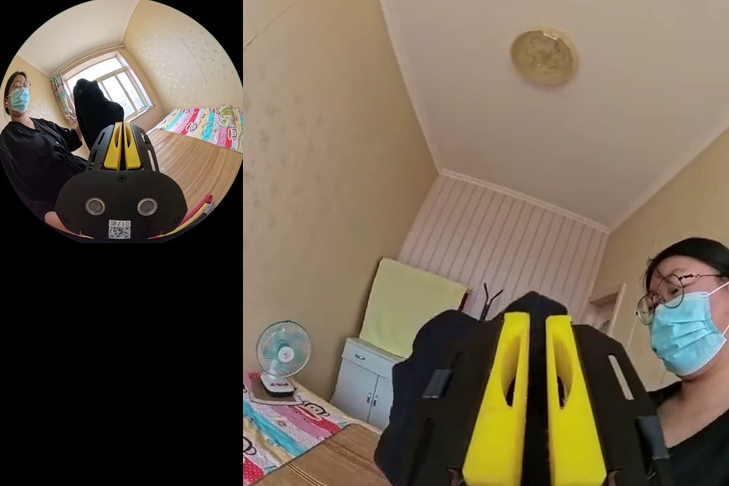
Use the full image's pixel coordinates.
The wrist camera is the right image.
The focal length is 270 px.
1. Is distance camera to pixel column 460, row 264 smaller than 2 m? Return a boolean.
False
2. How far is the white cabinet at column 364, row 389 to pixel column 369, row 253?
1.42 m.
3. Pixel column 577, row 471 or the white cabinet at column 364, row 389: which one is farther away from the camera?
The white cabinet at column 364, row 389.
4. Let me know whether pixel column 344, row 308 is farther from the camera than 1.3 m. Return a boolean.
True
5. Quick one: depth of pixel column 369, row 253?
2.86 m.
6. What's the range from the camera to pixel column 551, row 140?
2.62 m.
